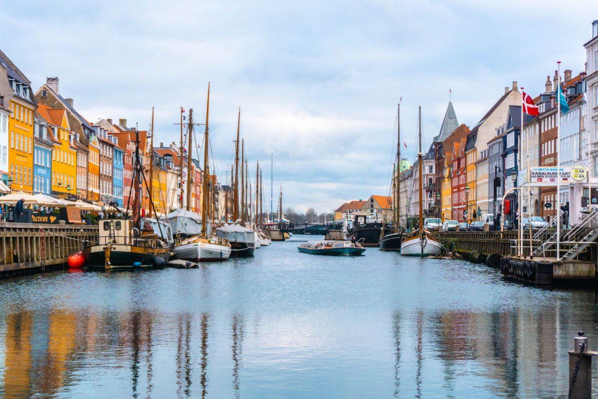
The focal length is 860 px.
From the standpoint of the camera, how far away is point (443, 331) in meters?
27.4

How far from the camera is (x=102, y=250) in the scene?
58.8 meters

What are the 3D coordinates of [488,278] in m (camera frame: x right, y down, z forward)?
(11.93, 4.98, 54.06)

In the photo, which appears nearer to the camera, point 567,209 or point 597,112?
point 567,209

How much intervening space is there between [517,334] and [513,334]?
0.19 metres

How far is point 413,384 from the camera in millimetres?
18766

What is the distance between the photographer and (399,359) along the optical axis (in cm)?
2197

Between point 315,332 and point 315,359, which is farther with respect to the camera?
point 315,332

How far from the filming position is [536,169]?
46.7 metres

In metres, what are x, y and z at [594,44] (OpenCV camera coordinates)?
(25.31, -13.24, 73.31)

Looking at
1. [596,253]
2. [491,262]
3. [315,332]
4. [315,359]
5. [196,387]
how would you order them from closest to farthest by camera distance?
[196,387]
[315,359]
[315,332]
[596,253]
[491,262]

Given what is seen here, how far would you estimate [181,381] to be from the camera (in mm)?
18734

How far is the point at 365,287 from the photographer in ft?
159

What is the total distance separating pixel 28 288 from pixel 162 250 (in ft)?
75.1

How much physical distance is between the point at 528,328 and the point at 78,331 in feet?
47.4

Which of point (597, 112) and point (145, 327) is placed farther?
point (597, 112)

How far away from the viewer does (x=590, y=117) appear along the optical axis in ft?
244

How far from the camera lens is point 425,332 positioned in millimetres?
27391

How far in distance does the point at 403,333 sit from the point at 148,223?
4917 cm

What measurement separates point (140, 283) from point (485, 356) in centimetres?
2882

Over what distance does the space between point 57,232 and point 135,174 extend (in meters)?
11.0

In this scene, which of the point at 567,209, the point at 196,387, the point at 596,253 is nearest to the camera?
the point at 196,387

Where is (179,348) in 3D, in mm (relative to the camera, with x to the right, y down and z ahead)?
(-3228, 4020, 23078)
